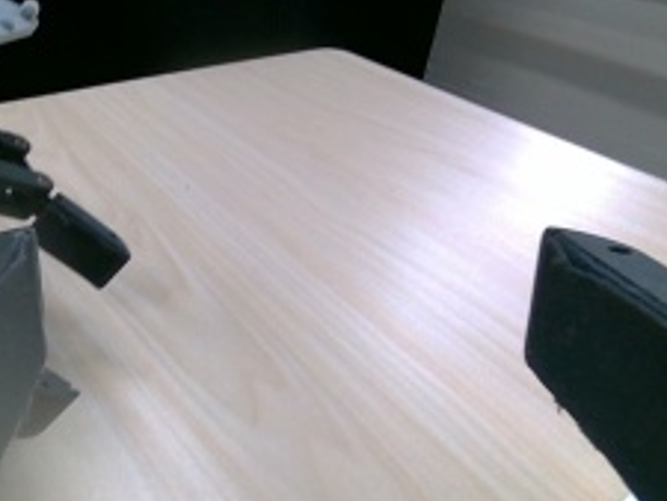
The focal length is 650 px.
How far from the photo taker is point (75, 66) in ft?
4.244

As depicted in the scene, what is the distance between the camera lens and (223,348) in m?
0.275

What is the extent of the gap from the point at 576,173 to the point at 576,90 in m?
1.174

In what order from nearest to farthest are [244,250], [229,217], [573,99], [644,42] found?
[244,250], [229,217], [644,42], [573,99]

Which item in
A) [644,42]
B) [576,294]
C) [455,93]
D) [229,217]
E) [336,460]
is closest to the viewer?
[576,294]

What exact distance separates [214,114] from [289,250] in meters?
0.192

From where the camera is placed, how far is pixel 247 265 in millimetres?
328

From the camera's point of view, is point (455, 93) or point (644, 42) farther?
point (455, 93)

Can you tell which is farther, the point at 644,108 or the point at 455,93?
the point at 455,93

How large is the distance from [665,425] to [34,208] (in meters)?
0.224

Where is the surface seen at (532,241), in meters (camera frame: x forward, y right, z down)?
(0.381, 0.108, -0.006)

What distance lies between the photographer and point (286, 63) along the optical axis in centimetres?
61.2

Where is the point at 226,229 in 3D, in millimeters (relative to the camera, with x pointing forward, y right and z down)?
(352, -60, -12)

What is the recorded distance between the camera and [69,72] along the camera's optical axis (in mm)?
1286

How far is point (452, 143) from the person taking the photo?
1.592 ft

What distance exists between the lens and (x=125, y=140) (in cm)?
43.6

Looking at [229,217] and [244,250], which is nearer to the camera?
[244,250]

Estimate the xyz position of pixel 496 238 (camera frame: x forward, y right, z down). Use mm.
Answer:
(378, 89, -7)

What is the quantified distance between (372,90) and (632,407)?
1.674ft

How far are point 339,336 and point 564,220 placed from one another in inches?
7.24

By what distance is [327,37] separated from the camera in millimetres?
1507

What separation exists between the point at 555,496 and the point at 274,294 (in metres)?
0.141

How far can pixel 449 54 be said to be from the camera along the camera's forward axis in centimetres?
174.3
